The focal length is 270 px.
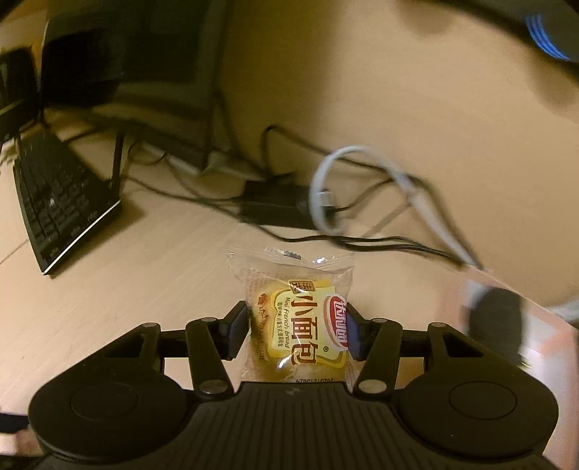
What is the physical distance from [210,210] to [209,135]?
0.111 metres

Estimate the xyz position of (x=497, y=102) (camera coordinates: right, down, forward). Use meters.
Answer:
(0.206, -0.147, 0.187)

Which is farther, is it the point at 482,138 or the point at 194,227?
the point at 194,227

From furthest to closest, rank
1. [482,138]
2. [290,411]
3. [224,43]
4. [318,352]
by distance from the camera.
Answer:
[482,138], [224,43], [318,352], [290,411]

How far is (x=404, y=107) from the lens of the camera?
0.249m

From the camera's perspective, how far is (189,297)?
0.234m

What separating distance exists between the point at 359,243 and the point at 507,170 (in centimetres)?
19.9

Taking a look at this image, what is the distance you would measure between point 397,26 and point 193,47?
0.205m

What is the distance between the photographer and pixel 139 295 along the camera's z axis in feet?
0.732

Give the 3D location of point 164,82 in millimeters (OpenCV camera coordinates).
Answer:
(-133, -168, 215)

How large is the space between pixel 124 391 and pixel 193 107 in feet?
0.799

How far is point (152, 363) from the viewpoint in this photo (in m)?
0.061

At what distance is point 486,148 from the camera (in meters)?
0.221

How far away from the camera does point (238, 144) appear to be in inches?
15.33

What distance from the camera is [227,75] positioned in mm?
328

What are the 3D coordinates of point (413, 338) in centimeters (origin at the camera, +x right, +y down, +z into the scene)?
(4.2, 3.3, 8.5)

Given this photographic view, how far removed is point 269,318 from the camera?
11.9cm

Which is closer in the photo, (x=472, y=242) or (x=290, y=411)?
(x=290, y=411)

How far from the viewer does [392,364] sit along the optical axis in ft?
0.216

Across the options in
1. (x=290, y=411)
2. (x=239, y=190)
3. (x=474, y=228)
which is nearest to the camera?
(x=290, y=411)

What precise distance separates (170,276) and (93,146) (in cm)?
36.8

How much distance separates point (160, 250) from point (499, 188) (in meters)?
0.379
